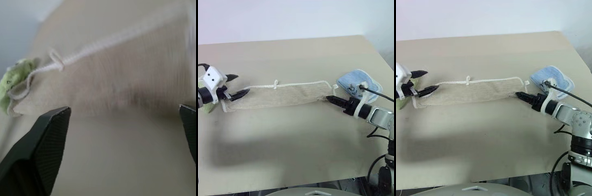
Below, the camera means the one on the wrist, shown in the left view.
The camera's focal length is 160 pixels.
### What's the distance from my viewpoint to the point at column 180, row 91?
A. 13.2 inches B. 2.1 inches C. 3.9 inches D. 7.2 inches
C. 3.9 inches

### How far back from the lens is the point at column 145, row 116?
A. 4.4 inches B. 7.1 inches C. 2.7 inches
A. 4.4 inches

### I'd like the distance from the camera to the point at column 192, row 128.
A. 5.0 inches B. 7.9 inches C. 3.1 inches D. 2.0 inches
C. 3.1 inches

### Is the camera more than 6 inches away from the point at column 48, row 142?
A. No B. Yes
A. No

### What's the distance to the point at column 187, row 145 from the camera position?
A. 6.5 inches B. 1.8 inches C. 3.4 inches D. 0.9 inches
C. 3.4 inches

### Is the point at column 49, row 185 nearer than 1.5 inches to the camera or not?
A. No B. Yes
A. No

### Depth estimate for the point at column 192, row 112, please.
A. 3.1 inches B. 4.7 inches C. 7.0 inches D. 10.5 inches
A. 3.1 inches

